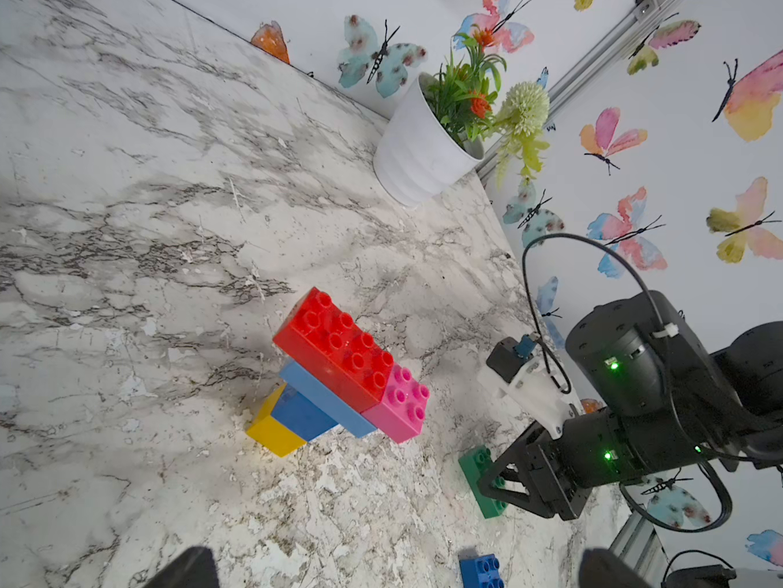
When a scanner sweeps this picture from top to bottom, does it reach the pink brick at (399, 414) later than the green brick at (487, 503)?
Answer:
no
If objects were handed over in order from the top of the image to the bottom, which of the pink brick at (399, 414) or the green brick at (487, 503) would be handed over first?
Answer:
the pink brick
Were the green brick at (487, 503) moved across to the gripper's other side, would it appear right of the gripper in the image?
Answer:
no
